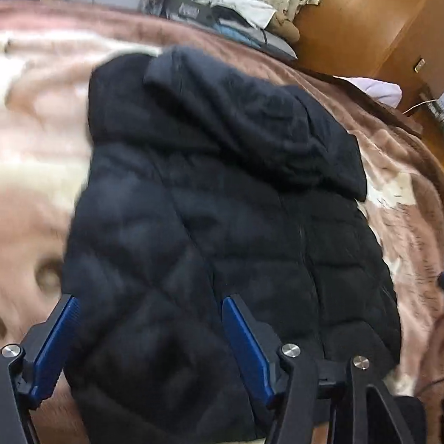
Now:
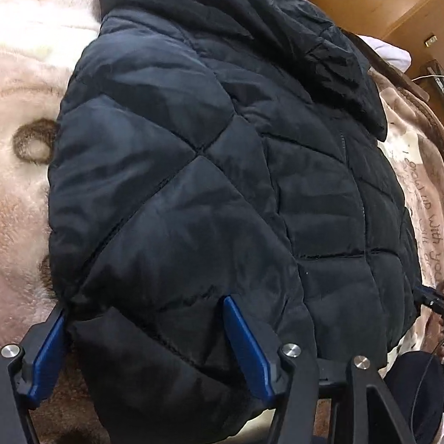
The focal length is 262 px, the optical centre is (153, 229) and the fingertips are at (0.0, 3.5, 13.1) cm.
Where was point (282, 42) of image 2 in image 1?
[244, 151]
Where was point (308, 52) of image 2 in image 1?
[268, 158]
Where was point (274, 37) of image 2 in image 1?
[237, 147]
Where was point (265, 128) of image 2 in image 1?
[214, 253]
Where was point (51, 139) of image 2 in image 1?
[59, 272]
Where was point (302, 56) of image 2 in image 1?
[262, 161]
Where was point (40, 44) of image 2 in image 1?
[46, 184]
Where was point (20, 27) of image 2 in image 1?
[28, 165]
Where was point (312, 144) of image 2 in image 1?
[259, 255]
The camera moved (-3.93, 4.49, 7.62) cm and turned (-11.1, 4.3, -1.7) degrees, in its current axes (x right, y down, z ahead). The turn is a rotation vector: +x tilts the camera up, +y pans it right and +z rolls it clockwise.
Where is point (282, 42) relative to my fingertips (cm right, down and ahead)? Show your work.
In image 1: (244, 151)
Lens distortion: too large to triangulate
Depth by eye: about 18.8 cm
Right of the camera: about 12.9 cm
Down from the camera: about -18.8 cm
Offset = (right, down, depth) - fingertips = (12.9, -18.8, 18.8) - (0.0, 3.5, 13.1) = (12.9, -22.3, 5.7) cm
Between the fingers? no
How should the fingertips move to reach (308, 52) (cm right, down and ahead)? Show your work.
In image 1: (268, 158)
Lens distortion: too large to triangulate
Depth by eye: about 18.2 cm
Right of the camera: about 15.5 cm
Down from the camera: about -17.8 cm
Offset = (right, down, depth) - fingertips = (15.5, -17.8, 18.2) - (0.0, 3.5, 13.1) = (15.5, -21.3, 5.1) cm
Between the fingers? no
